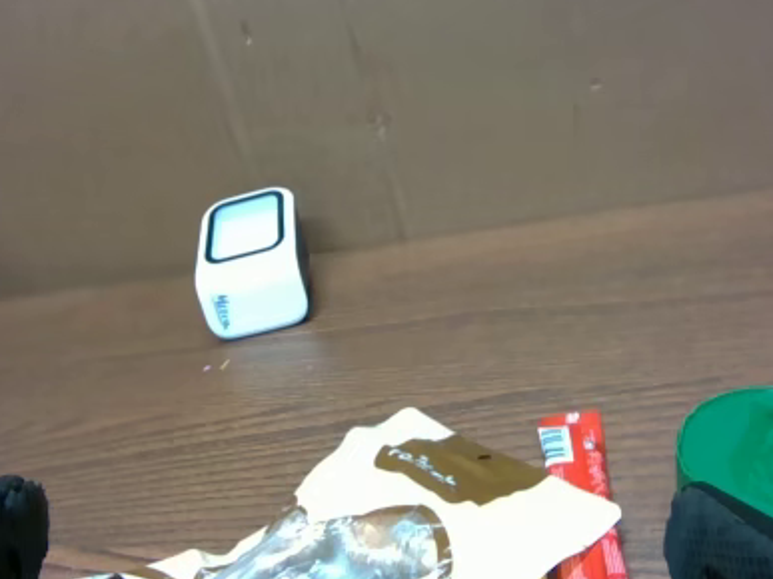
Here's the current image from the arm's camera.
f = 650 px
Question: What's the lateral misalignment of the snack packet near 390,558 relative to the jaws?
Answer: Right by 0.013 m

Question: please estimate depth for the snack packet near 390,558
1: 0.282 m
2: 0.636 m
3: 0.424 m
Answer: 1

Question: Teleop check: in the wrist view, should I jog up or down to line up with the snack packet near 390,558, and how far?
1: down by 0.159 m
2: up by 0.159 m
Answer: 1

